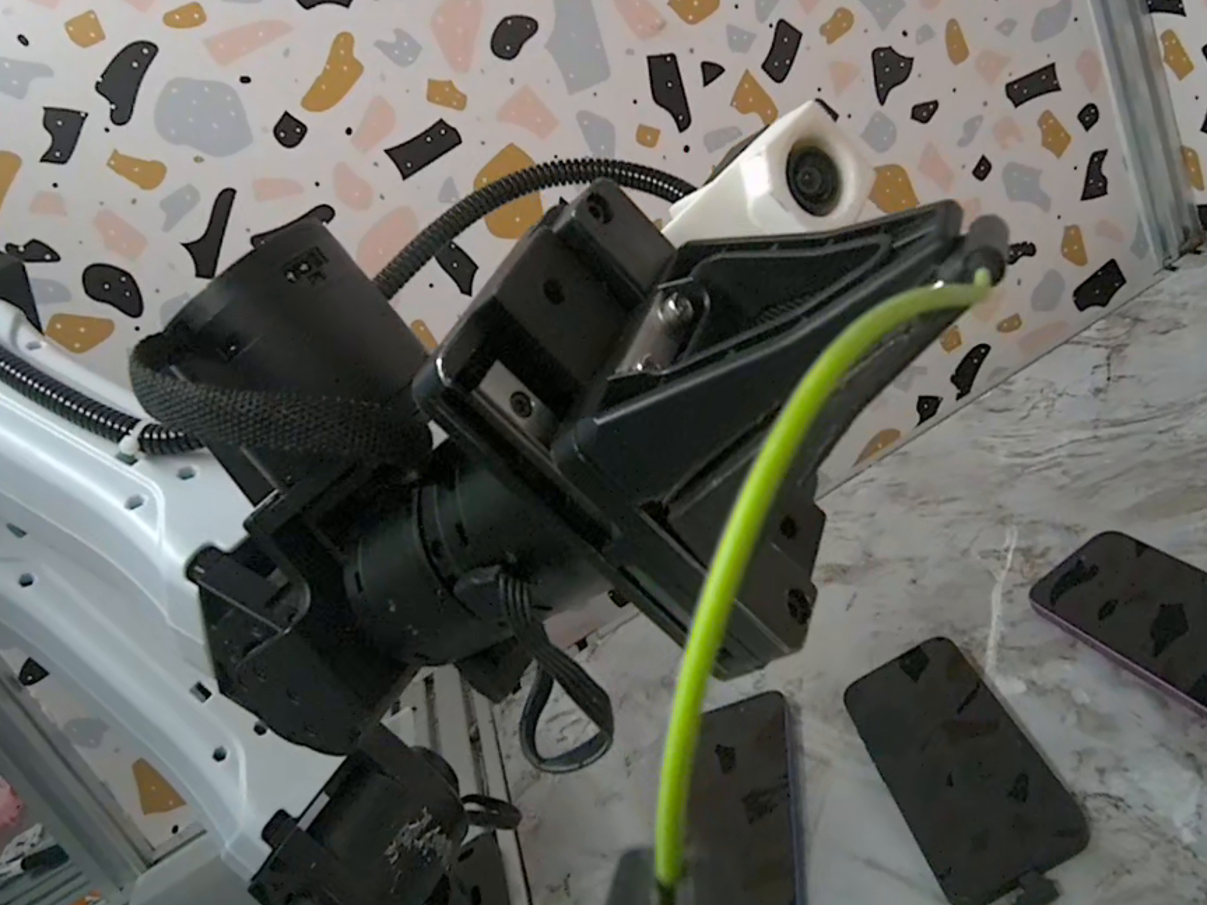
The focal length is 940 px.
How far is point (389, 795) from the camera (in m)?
0.423
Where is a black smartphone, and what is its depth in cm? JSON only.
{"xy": [995, 817], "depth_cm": 43.7}
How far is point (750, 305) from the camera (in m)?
0.214
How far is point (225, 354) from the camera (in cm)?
25.2
